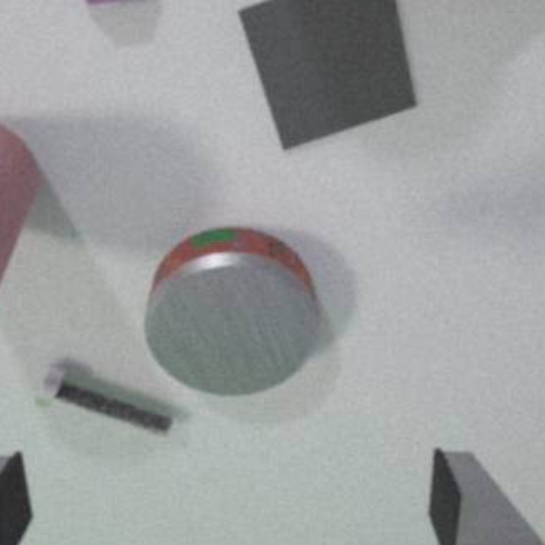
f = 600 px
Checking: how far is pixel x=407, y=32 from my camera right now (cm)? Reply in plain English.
The range from the camera to pixel x=407, y=32 is 25.6 cm.
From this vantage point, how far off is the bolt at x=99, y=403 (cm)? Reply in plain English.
In this image, the depth of the bolt at x=99, y=403 is roughly 33.2 cm.
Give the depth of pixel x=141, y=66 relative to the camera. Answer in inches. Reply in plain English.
Along the camera's viewing axis, pixel x=141, y=66 is 10.1 in out.
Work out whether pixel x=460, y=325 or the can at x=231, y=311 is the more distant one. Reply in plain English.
Between pixel x=460, y=325 and the can at x=231, y=311, the object deeper in the scene is pixel x=460, y=325.
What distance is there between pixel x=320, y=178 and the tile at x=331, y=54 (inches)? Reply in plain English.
The direct distance between pixel x=320, y=178 and the tile at x=331, y=54 works out to 2.3 in.
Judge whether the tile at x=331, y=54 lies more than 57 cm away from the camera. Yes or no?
No
